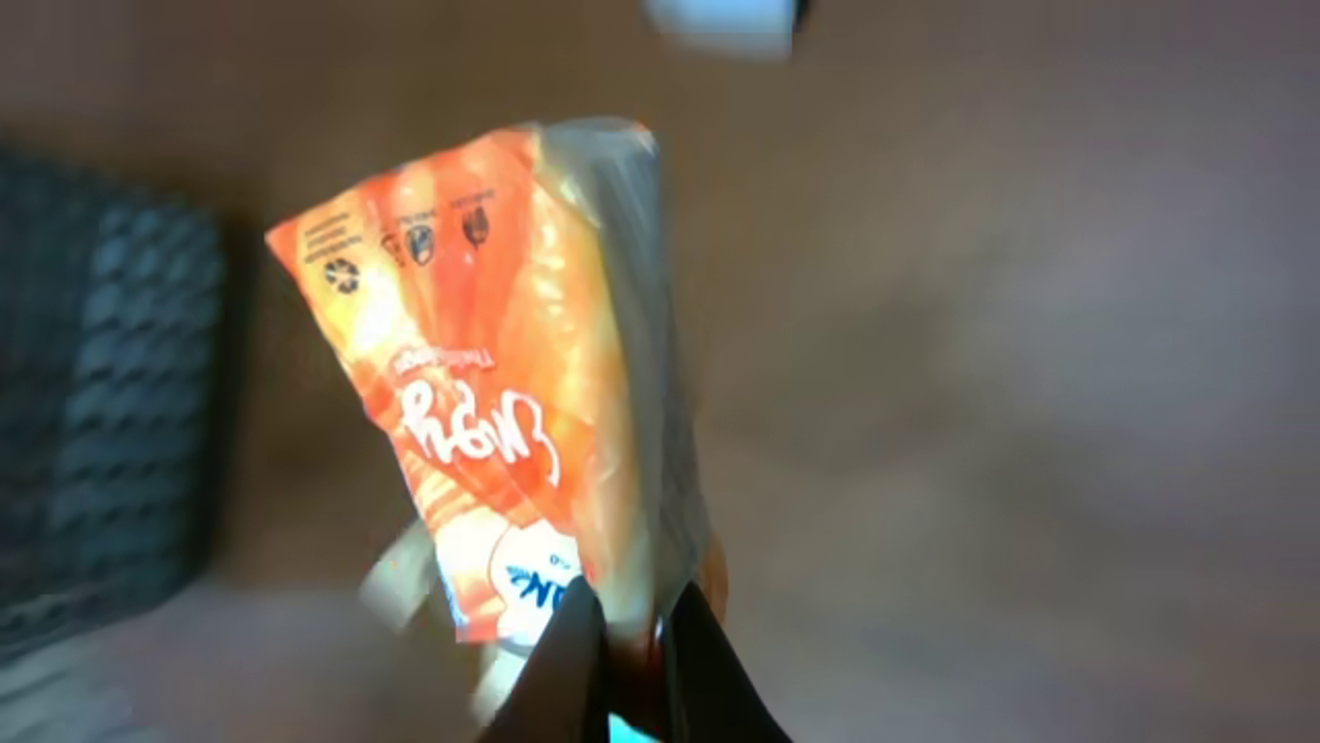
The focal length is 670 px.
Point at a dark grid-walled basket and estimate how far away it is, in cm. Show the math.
Position in the image: (112, 267)
Endpoints: (111, 182), (111, 618)
Size in pixels = 618 - 182 = 436 px
Actual size ≈ 33.6 cm
Distance from the camera = focal length × actual size / size in pixels = 670 × 33.6 / 436 = 51.6 cm
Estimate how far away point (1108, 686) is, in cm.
28.0
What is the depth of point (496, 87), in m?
0.47
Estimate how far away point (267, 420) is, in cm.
57.4
